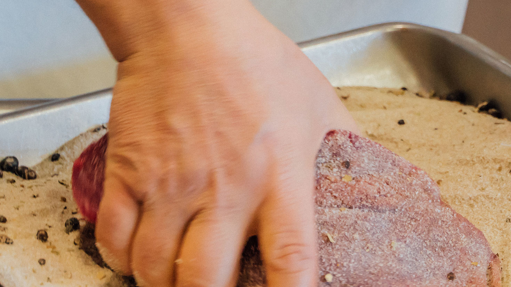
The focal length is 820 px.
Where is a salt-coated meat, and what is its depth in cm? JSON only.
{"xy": [364, 252], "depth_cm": 32.5}
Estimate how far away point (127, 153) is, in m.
0.30
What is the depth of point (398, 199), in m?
0.35
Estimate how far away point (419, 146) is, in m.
0.44
